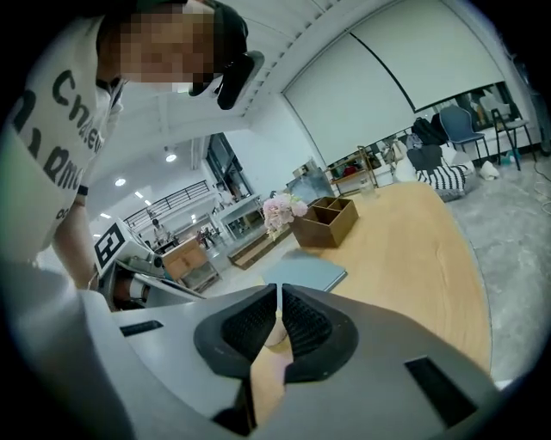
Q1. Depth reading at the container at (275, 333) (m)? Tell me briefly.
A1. The container at (275, 333) sits about 0.18 metres away.

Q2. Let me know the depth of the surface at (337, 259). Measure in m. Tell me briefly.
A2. The camera is 0.30 metres from the surface at (337, 259).

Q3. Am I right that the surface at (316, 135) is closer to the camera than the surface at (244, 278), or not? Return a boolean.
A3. False

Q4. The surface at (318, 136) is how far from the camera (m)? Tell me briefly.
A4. Roughly 2.15 metres from the viewpoint.

